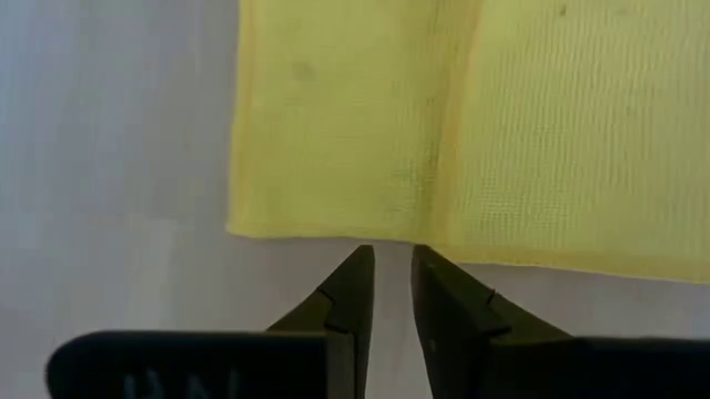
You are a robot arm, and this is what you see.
Of pixel (500,68) and pixel (135,162), the camera is closer to pixel (500,68).
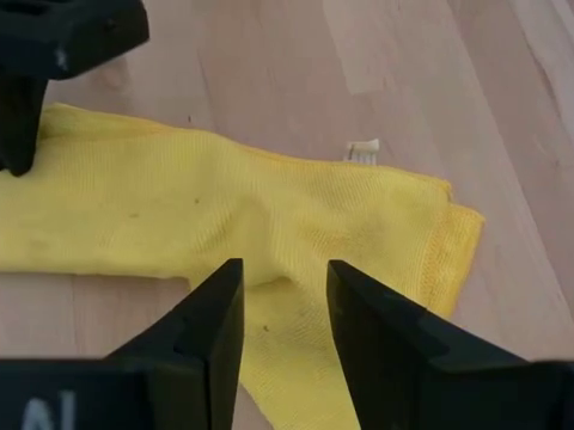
Of pixel (278,151) and pixel (123,378), the camera is closer to pixel (123,378).
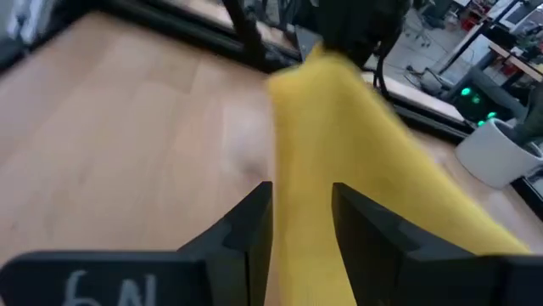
Of pixel (113,80) and pixel (436,85), the camera is closer to pixel (113,80).
